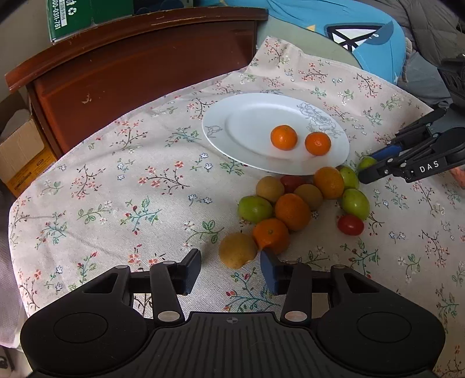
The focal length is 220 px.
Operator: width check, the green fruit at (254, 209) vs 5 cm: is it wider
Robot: nope
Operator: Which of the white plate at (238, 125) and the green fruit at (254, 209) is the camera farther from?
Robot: the white plate
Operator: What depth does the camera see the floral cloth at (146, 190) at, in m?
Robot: ~0.215 m
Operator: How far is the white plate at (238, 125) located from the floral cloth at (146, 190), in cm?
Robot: ~15.4 cm
